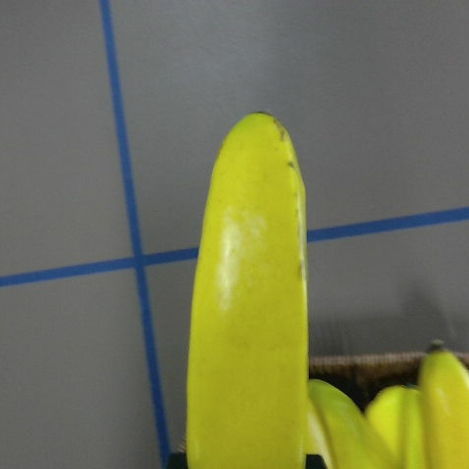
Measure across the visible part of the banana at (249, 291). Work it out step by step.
Real size ≈ 3.0 cm
Edges: (193, 291), (306, 291)
Size in pixels = 306 - 193 = 113 px
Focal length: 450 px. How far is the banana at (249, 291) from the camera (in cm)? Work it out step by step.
Distance from the camera = focal length * real size / size in pixels = 450 * 3.0 / 113 = 11.9 cm
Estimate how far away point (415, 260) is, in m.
0.368
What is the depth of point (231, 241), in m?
0.118
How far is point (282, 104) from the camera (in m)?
0.399
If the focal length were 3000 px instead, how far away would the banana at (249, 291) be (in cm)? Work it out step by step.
Distance from the camera = focal length * real size / size in pixels = 3000 * 3.0 / 113 = 79.6 cm
